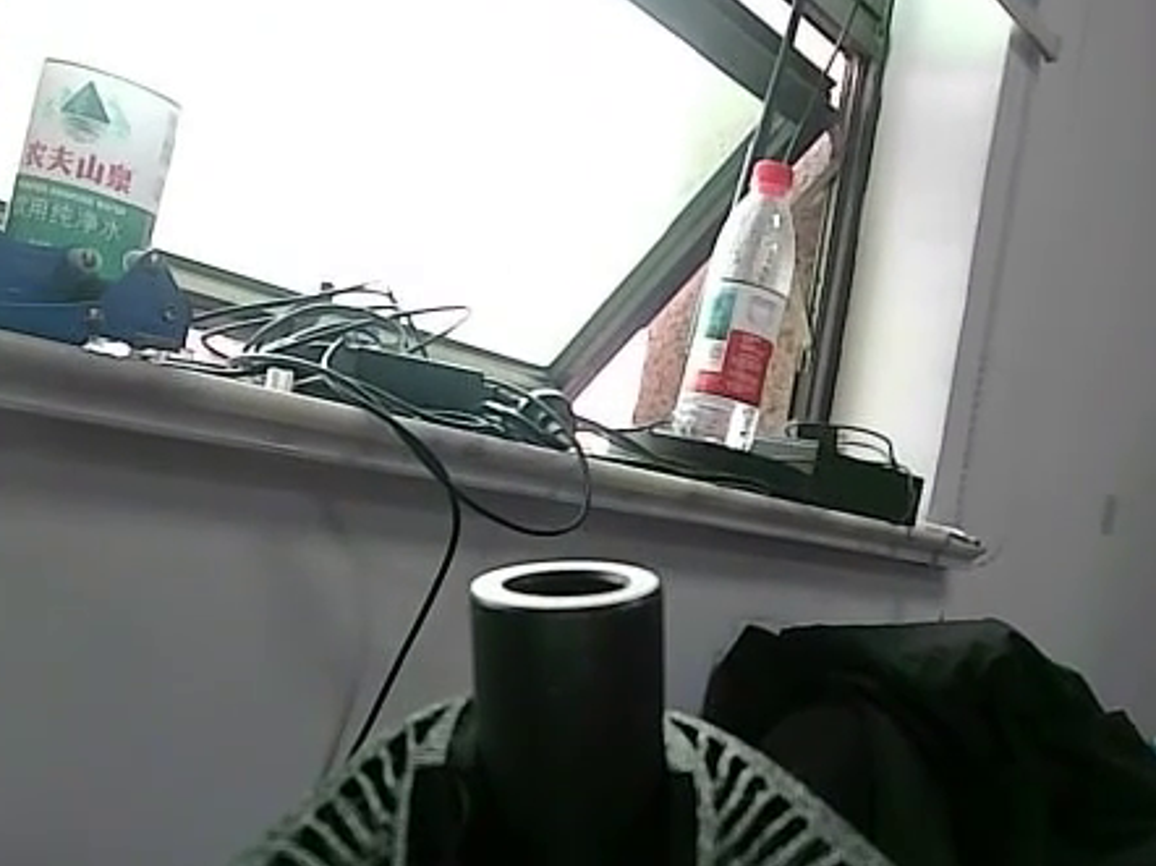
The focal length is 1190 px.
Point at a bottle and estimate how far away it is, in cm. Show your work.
Position in the image: (751, 268)
Opposite edges: (708, 439), (779, 163)
Span in pixels = √((779 - 708)² + (439 - 163)²) = 285 px
True span ≈ 23.8 cm
Distance = focal length × true span / span in pixels = 1190 × 23.8 / 285 = 99.4 cm
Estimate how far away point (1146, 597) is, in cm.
179.8
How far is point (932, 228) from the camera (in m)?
1.252
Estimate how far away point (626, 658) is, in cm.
11.7
